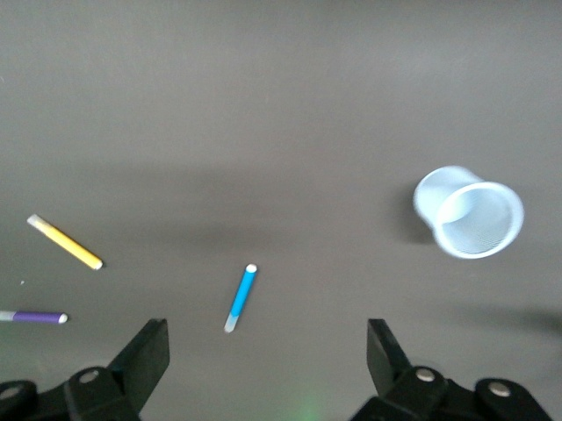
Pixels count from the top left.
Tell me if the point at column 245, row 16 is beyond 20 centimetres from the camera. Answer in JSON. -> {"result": true}
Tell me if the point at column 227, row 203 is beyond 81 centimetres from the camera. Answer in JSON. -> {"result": false}
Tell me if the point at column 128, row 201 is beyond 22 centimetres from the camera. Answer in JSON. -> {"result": true}
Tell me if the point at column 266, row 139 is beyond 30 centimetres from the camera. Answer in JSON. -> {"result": true}
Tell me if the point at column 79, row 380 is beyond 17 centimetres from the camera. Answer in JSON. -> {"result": false}
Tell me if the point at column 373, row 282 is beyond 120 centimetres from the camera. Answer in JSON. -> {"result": false}
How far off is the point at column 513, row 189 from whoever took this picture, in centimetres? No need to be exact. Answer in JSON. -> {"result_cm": 44}
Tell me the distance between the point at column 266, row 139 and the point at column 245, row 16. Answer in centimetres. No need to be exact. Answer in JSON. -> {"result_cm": 15}
